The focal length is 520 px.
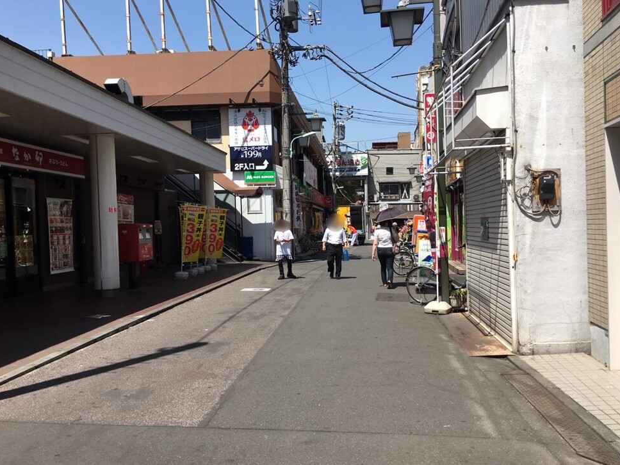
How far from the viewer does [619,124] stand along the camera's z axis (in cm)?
545

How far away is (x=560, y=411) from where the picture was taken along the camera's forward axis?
4.75m

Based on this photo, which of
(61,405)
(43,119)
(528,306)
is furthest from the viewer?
(43,119)

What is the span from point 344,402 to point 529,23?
5.06 m

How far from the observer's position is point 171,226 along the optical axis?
20797 millimetres

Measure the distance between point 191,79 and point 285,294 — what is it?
1432 centimetres

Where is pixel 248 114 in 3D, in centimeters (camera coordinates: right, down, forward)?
(-274, -522, 2303)

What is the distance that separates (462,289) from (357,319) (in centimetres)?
240

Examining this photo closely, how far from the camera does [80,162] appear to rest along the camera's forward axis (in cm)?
1369

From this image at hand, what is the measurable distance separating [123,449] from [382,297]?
323 inches

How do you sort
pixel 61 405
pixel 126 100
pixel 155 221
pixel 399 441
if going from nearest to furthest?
pixel 399 441
pixel 61 405
pixel 126 100
pixel 155 221

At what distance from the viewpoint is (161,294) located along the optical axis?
1219 cm

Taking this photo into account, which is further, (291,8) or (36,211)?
(291,8)

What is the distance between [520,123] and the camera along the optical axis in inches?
254

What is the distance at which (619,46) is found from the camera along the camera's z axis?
17.4 feet

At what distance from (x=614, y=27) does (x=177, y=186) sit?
1881 cm

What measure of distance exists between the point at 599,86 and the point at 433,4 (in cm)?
472

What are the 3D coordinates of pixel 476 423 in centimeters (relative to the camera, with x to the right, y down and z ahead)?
(145, 166, 452)

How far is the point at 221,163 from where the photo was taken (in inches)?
752

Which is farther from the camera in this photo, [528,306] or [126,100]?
[126,100]

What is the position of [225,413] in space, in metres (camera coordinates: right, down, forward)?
(-0.78, 1.67, 4.80)

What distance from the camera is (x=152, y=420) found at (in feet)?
15.2

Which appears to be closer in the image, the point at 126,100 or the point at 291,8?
the point at 126,100
